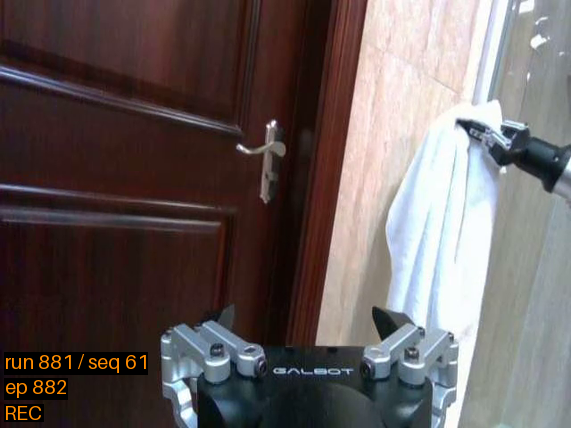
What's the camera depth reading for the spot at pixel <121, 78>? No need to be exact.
52cm

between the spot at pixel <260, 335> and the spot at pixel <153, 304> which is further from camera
the spot at pixel <260, 335>

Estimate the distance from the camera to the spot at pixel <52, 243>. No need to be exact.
52cm

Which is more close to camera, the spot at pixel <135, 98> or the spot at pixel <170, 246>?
the spot at pixel <135, 98>

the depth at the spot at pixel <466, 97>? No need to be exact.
87cm

